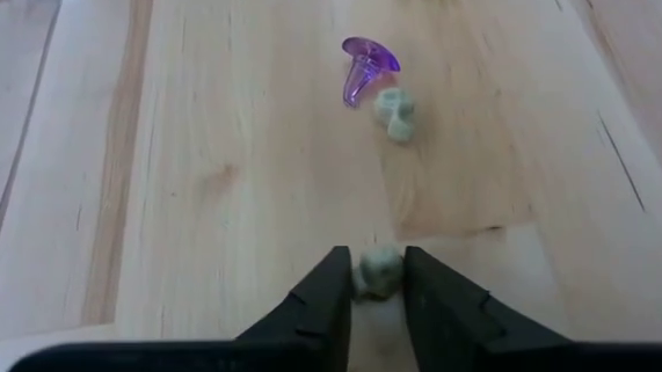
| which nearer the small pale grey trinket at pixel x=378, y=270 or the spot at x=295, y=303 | spot at x=295, y=303 |
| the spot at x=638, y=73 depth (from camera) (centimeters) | 13.3 |
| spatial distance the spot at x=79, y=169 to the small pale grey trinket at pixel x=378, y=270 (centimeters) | 11.2 |
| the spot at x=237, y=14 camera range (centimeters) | 16.5 |
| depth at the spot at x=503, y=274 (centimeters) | 10.7 |
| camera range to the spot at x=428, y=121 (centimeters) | 13.3 |
